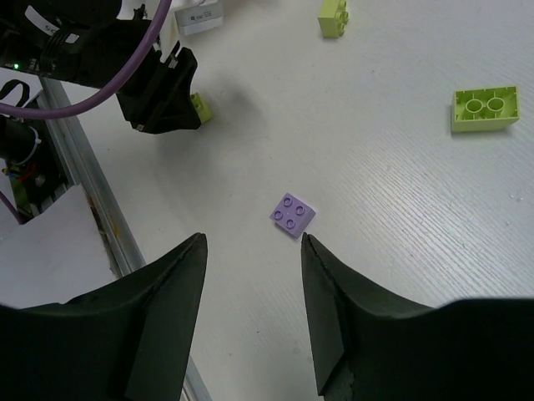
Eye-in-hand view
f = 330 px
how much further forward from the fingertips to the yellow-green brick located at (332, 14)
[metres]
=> Approximately 0.303 metres.
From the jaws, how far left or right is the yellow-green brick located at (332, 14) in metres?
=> Right 0.075 metres.
